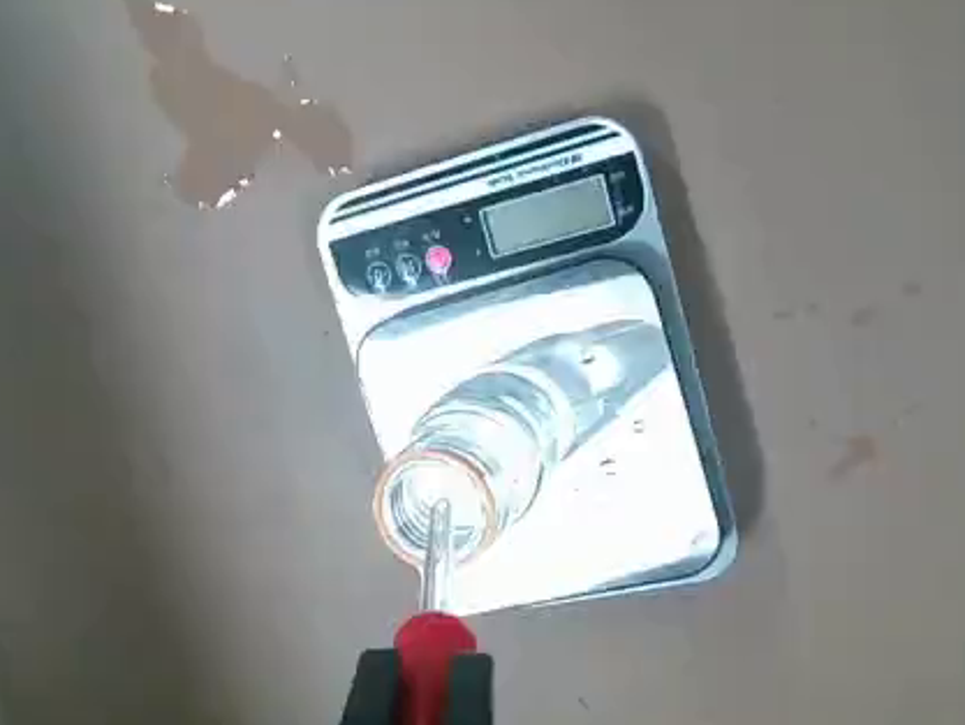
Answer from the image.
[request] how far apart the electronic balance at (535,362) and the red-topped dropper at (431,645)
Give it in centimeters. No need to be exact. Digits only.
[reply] 23
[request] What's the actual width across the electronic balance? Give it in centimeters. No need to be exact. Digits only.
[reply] 14
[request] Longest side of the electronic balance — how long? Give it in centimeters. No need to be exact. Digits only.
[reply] 20
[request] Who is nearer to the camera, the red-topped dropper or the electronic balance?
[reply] red-topped dropper
